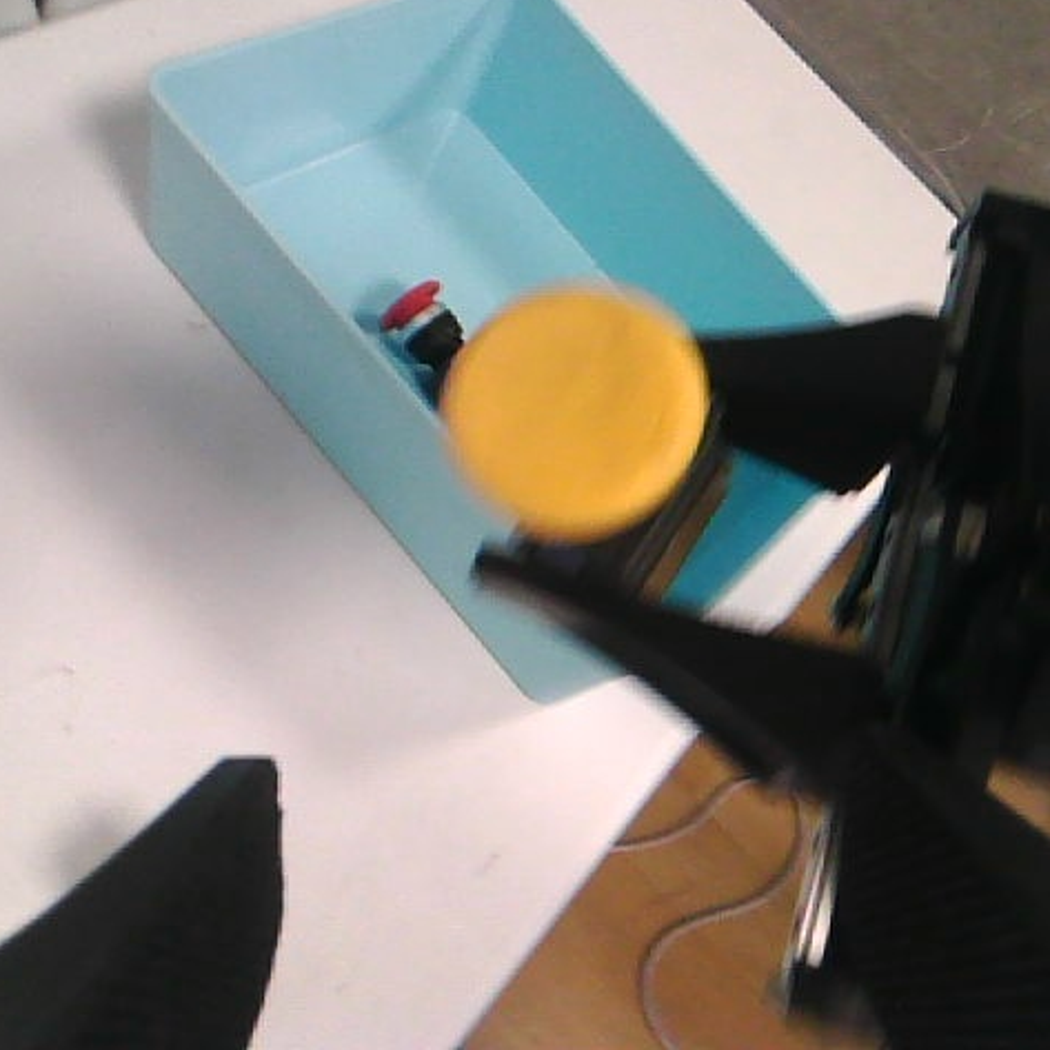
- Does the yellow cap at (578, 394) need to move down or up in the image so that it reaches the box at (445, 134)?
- Up.
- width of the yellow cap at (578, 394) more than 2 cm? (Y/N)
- Y.
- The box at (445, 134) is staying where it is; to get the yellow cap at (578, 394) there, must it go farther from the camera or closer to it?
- Farther.
